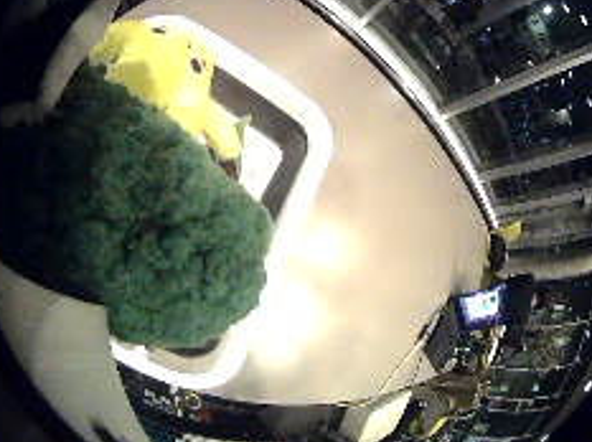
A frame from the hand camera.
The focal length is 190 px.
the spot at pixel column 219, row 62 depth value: 18.4 cm
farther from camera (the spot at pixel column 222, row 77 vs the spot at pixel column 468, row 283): The spot at pixel column 468, row 283
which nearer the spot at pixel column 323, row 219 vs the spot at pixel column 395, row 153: The spot at pixel column 323, row 219
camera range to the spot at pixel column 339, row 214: 39.0 cm
